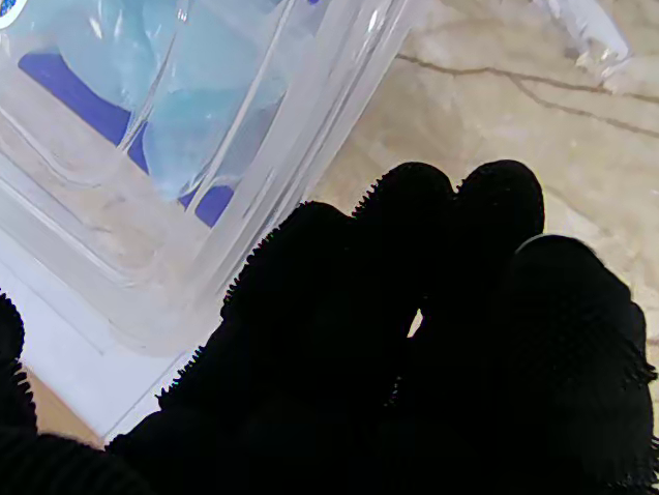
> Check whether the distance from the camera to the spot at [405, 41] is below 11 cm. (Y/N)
N
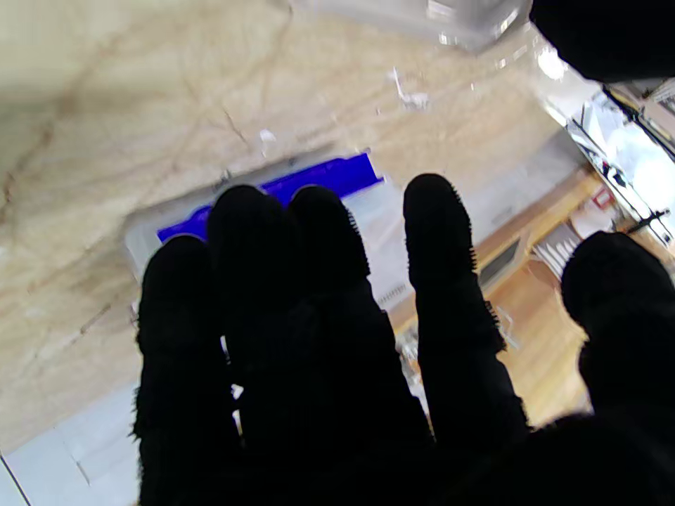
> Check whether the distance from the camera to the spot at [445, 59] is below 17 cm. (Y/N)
N
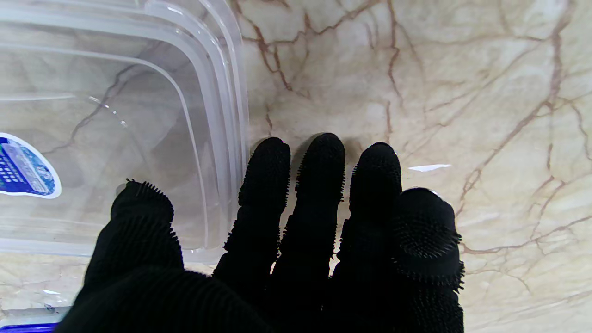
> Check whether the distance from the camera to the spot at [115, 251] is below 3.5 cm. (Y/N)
N
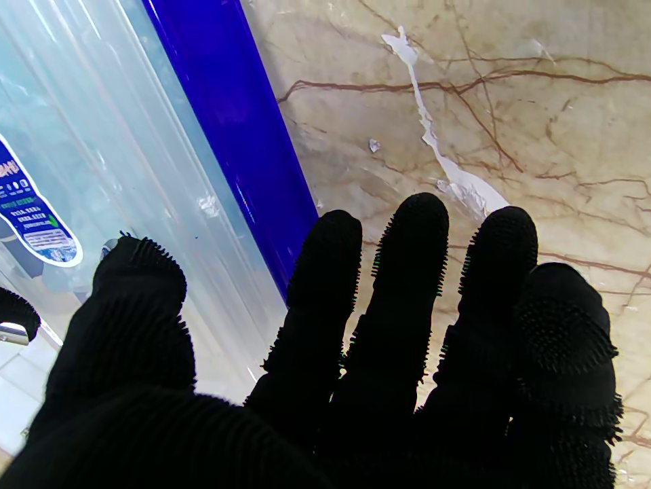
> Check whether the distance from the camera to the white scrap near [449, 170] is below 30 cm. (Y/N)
Y
